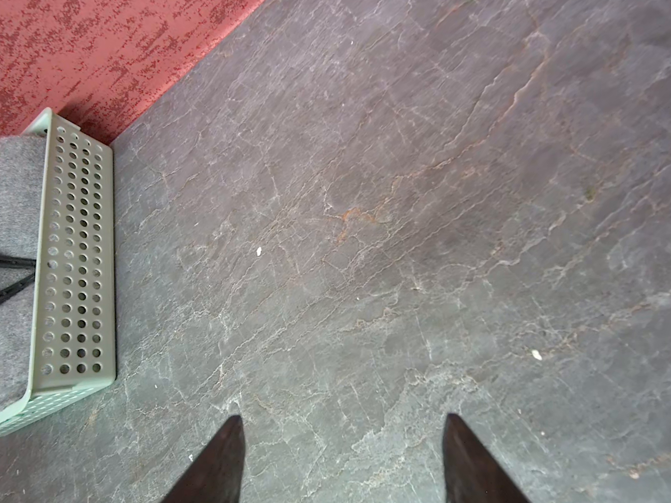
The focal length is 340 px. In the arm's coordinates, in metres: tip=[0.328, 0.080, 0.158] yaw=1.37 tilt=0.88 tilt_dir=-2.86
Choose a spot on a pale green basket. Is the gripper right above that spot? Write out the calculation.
Pale green basket: pixel (76, 264)
Spot straight below the gripper: (450, 393)
Offset right in the image ≈ -0.386 m
Offset up in the image ≈ 0.109 m
Image right, in the arm's axes = (cos(yaw), sin(yaw)) = (cos(1.37), sin(1.37)) = (0.199, 0.980)
Image up, in the arm's axes = (-sin(yaw), cos(yaw)) = (-0.980, 0.199)
Move = offset right × image right + offset up × image up = -0.386 × (0.199, 0.980) + 0.109 × (-0.980, 0.199) = (-0.184, -0.357) m
Target = tip + move = (0.328, 0.080) + (-0.184, -0.357) = (0.144, -0.277) m
Length of the move = √((-0.184)² + (-0.357)²) = 0.402 m
Lined up (within 0.02 m)? 0.402 ≥ 0.02, so no
